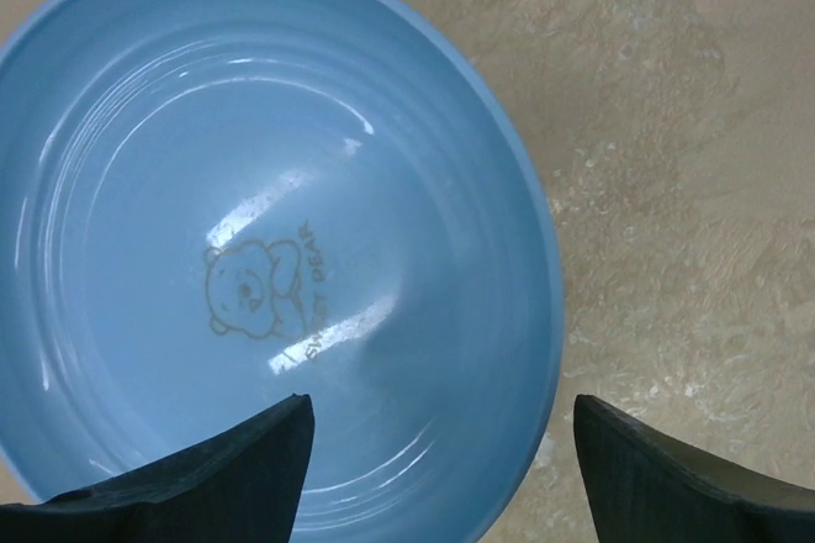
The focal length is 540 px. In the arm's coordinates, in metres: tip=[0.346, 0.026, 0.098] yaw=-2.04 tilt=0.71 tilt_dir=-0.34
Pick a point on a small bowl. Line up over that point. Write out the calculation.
Small bowl: at (248, 230)
Going straight down, the gripper lands at: (445, 393)
Error right in the image: about -0.066 m
Error up in the image: about 0.050 m
Image right, in the arm's axes = (cos(yaw), sin(yaw)) = (cos(-2.04), sin(-2.04)) = (-0.452, -0.892)
Image up, in the arm's axes = (-sin(yaw), cos(yaw)) = (0.892, -0.452)
Move = error right * image right + error up * image up = -0.066 * (-0.452, -0.892) + 0.050 * (0.892, -0.452) = (0.074, 0.036) m
Goal = tip + move = (0.346, 0.026) + (0.074, 0.036) = (0.420, 0.062) m
Length of the move = sqrt(0.074^2 + 0.036^2) = 0.082 m
Lined up already (within 0.02 m)? 0.082 >= 0.02, so no
